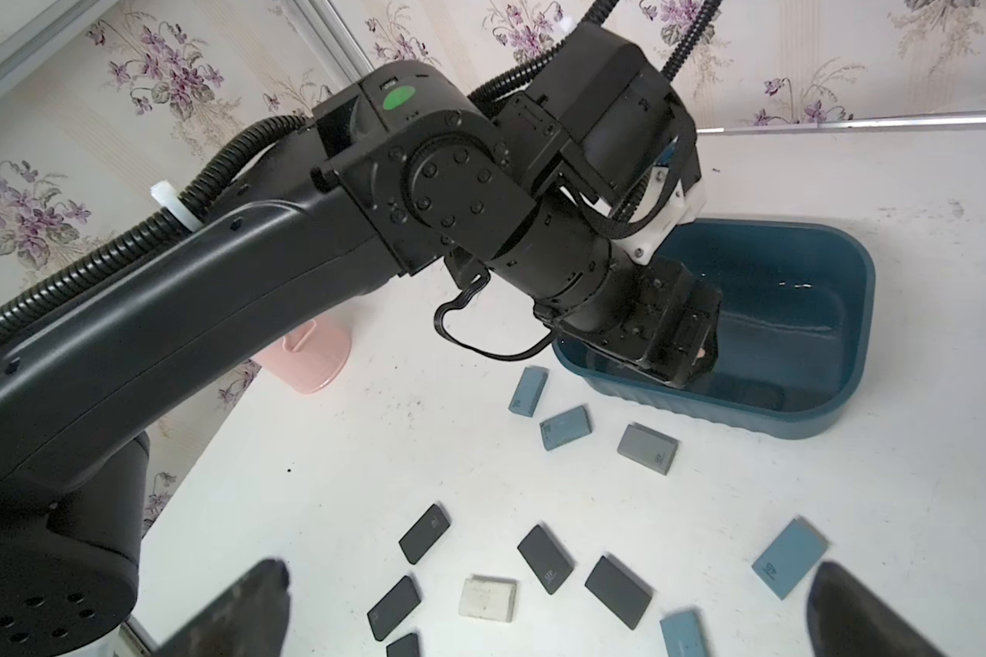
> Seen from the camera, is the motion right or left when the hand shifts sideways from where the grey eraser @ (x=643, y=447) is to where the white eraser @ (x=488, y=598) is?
left
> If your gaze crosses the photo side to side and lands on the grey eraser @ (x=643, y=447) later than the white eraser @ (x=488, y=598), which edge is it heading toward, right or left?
right
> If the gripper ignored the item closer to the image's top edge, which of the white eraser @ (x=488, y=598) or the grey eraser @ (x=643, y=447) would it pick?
the white eraser
